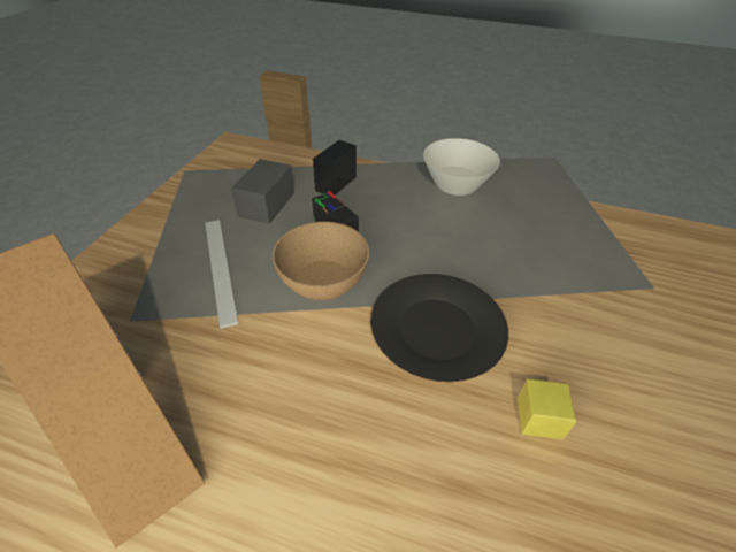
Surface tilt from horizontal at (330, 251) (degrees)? Approximately 55 deg.
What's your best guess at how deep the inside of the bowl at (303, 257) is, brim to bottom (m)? Approximately 0.044 metres.
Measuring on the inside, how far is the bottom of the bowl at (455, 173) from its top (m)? Approximately 0.037 metres.
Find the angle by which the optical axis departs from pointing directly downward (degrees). Approximately 45 deg.
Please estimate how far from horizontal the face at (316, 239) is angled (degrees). Approximately 66 deg.
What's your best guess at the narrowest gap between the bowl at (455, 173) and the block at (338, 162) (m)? Approximately 0.100 metres.
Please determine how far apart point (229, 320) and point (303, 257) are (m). Approximately 0.119 metres.
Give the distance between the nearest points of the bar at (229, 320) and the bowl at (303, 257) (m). Approximately 0.060 metres.
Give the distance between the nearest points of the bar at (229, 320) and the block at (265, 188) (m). Approximately 0.025 metres.
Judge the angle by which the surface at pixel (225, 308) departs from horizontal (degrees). Approximately 0 deg.
